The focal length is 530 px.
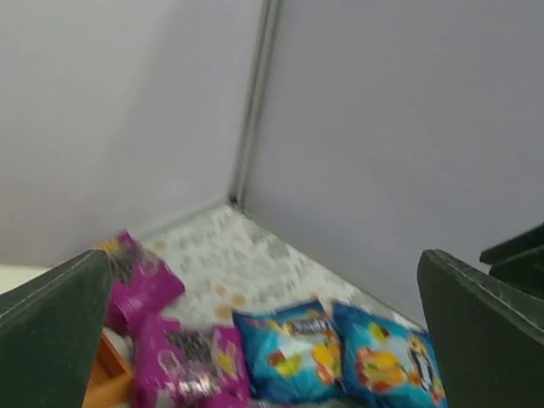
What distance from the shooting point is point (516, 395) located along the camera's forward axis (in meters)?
0.092

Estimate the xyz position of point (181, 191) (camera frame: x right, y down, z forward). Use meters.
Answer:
(-0.187, -0.028, 1.095)

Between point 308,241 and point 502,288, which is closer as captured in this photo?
point 502,288

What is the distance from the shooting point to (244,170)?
3.989 ft

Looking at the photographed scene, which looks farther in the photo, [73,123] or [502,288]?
[73,123]

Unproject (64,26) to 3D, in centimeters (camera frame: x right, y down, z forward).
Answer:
(-29.0, -24.9, 73.4)

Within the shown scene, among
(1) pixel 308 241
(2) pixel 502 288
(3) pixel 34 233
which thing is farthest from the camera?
(1) pixel 308 241

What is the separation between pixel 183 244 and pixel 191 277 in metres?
0.101

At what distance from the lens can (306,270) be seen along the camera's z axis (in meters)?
1.045

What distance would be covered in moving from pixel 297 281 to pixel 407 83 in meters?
0.412

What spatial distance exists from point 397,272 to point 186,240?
1.378ft

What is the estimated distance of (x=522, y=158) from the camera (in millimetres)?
826

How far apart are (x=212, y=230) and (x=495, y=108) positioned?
1.917ft

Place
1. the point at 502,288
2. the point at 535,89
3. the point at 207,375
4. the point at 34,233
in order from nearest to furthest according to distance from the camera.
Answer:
1. the point at 502,288
2. the point at 207,375
3. the point at 535,89
4. the point at 34,233

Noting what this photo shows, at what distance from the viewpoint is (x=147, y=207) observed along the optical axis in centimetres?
104.1

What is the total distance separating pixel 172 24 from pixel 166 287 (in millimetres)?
435

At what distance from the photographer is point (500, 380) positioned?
3.86 inches

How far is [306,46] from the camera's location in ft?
3.336

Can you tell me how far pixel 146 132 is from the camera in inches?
37.26

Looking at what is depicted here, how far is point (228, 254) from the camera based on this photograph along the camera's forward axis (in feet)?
3.428

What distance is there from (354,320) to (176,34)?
22.20 inches

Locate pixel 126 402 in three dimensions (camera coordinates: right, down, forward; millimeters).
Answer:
(-195, 266, 721)

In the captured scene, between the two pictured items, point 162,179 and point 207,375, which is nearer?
point 207,375
